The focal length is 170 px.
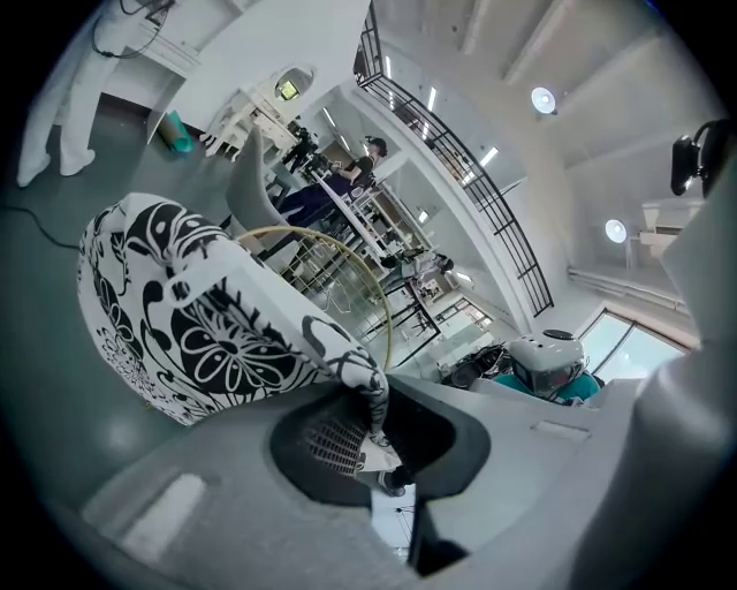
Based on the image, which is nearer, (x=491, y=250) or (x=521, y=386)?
(x=521, y=386)

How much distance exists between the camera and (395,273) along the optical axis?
2536 millimetres

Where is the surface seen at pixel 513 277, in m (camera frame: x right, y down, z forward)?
(3.168, -0.313, 3.216)

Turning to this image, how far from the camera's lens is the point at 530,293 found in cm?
346.8

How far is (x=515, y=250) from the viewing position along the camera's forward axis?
328.8 cm

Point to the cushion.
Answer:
[197, 324]

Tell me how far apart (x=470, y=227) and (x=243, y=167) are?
3.878 metres

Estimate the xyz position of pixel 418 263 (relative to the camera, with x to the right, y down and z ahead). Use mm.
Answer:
(696, -400, 2414)

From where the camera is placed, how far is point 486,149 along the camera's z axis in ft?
13.127

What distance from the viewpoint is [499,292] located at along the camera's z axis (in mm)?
3519

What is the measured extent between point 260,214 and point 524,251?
4.871 m

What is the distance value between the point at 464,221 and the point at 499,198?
1146 mm

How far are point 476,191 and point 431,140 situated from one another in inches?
64.11

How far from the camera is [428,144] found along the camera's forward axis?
129.57 inches

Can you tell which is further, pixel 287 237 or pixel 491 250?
pixel 491 250

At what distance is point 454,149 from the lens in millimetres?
3132

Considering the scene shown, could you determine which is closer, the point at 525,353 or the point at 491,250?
the point at 525,353

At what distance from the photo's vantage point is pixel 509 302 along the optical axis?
11.119ft
